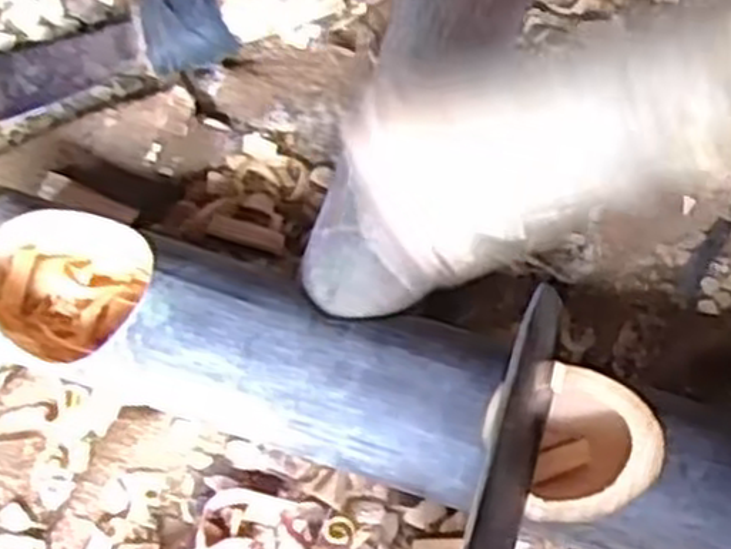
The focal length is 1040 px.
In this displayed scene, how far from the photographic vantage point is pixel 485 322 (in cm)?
51.9

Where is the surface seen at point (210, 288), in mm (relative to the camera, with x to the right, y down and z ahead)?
(-68, 6, 464)

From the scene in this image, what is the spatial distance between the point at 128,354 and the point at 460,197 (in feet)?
0.590

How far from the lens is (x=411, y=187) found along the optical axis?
14.56 inches

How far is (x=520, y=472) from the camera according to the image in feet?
1.451

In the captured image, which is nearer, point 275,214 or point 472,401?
point 472,401

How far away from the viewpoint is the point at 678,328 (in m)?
0.510

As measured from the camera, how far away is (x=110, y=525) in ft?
1.644

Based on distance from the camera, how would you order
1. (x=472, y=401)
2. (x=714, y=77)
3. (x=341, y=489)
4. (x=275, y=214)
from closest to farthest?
(x=714, y=77)
(x=472, y=401)
(x=341, y=489)
(x=275, y=214)

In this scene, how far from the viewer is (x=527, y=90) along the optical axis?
0.352 m

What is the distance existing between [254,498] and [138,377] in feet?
0.266

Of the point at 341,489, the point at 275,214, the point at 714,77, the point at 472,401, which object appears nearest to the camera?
the point at 714,77

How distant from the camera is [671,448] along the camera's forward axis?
42.5 centimetres

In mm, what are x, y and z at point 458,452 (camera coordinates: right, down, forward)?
(39, 75, 436)

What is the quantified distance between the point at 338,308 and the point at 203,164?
0.441 ft

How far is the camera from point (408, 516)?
19.31 inches

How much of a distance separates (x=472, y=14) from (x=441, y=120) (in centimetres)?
16.4

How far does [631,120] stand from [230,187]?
0.258 meters

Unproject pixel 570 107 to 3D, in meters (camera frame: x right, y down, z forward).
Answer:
(0.071, -0.057, 0.353)

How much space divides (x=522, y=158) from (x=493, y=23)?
16.4 cm

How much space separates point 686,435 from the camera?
16.80 inches

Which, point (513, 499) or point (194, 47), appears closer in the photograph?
point (513, 499)

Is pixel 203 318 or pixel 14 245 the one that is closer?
pixel 203 318
